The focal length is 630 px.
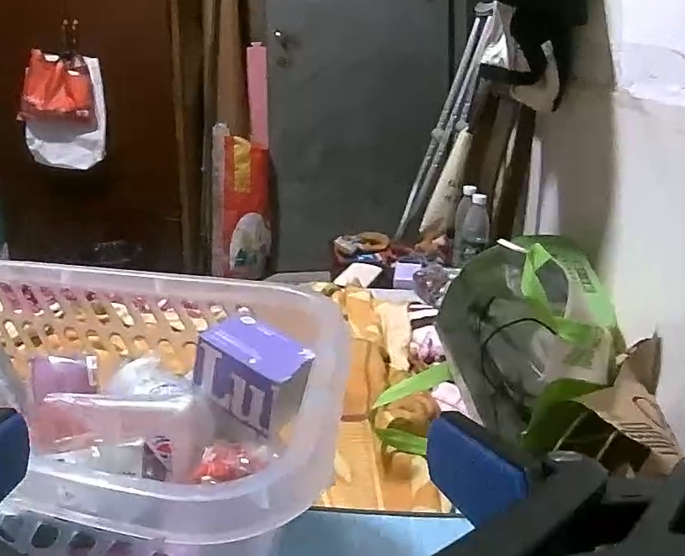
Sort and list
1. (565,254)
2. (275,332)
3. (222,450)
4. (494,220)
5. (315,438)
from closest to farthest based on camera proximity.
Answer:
(315,438)
(222,450)
(275,332)
(565,254)
(494,220)

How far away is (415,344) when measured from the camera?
101.3cm

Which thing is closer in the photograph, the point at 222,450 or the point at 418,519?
the point at 222,450

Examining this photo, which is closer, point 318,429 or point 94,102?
point 318,429

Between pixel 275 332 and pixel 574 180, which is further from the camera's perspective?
pixel 574 180

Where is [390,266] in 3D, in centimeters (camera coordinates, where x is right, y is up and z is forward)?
(12.0, 2.9, 157.6)

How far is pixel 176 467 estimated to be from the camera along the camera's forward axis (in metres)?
0.265

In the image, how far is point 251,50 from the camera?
2.479 m

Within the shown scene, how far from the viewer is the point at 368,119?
254.2 centimetres

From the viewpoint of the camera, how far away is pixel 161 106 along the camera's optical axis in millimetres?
2185

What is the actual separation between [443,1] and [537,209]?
1.350 m

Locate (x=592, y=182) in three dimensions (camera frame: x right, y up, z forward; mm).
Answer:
(489, 179, 1135)

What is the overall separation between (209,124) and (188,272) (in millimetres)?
610

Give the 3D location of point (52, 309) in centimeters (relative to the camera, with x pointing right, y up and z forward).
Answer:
(-18.2, -2.1, 36.7)

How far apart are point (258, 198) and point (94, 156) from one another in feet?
2.240

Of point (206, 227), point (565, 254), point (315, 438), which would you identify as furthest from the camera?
point (206, 227)

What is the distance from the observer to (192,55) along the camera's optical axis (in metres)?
2.297

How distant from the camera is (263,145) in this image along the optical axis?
8.224 feet

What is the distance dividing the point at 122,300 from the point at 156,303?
2.3cm

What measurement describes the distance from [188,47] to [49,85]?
1.825ft

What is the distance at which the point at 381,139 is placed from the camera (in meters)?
2.572

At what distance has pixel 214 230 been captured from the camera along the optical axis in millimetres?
2513

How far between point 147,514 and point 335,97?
2459 mm
